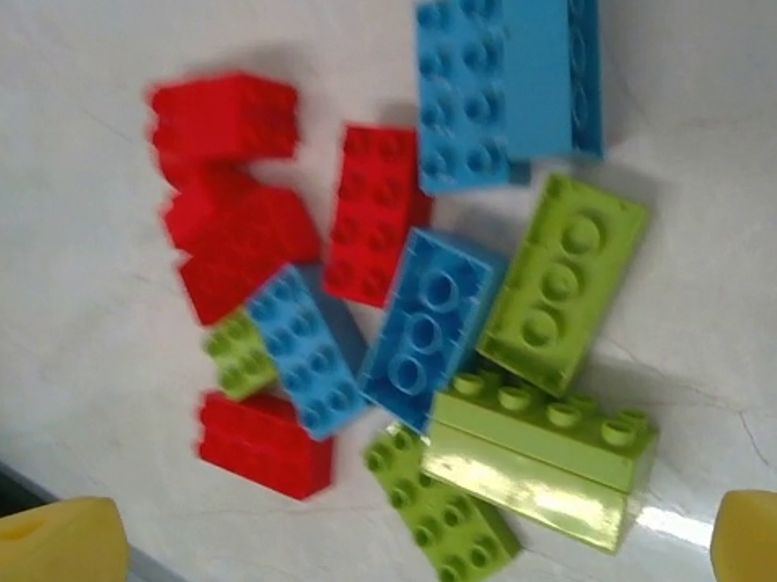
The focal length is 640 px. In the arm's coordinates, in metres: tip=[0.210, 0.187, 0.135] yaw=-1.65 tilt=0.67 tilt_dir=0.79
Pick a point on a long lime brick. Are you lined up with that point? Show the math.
Long lime brick: at (544, 449)
Going straight down, the gripper lands at: (625, 379)
Error right in the image ≈ -0.016 m
Error up in the image ≈ -0.017 m
Image right, in the arm's axes = (cos(yaw), sin(yaw)) = (cos(-1.65), sin(-1.65)) = (-0.079, -0.997)
Image up, in the arm's axes = (-sin(yaw), cos(yaw)) = (0.997, -0.079)
Move = error right × image right + error up × image up = -0.016 × (-0.079, -0.997) + (-0.017) × (0.997, -0.079) = (-0.016, 0.017) m
Target = tip + move = (0.210, 0.187) + (-0.016, 0.017) = (0.194, 0.204) m
Distance to move = √((-0.016)² + 0.017²) = 0.023 m
Lined up (within 0.02 m)? 0.023 ≥ 0.02, so no
